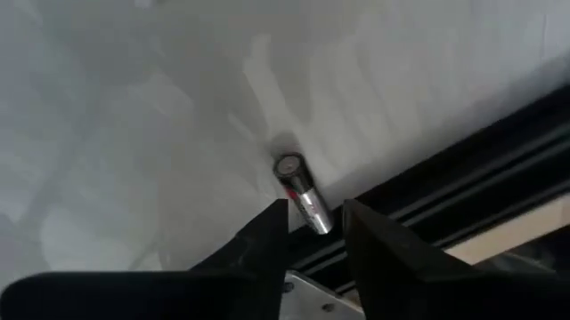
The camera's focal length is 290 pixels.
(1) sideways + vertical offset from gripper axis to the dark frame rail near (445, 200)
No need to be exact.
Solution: 8 centimetres to the right, then 2 centimetres down
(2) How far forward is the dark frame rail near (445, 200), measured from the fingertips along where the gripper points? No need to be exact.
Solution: 5 centimetres
